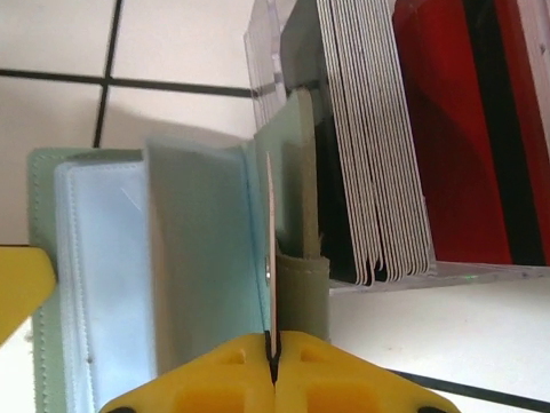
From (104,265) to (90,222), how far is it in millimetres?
16

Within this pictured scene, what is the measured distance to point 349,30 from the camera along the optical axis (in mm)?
119

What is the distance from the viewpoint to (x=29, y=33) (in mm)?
205

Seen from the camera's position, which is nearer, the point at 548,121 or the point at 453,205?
the point at 548,121

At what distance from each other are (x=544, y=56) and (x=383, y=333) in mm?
108

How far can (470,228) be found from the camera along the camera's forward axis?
0.419 feet

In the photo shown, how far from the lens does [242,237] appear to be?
154 millimetres

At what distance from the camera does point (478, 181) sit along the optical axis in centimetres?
12.2

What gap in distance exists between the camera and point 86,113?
7.77 inches

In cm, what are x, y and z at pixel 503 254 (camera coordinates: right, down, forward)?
(5.8, 1.2, 11.7)

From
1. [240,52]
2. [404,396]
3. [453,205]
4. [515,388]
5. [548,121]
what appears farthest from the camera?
[240,52]

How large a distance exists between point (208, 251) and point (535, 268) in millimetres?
92

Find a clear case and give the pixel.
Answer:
[277,17]

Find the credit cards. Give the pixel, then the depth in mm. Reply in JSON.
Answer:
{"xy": [438, 109], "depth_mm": 134}

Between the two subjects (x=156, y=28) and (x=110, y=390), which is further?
(x=156, y=28)

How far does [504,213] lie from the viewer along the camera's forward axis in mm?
114

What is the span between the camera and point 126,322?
152 mm

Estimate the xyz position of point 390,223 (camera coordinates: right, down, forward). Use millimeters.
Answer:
(29, 4, 116)

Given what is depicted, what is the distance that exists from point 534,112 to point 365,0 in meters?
0.051
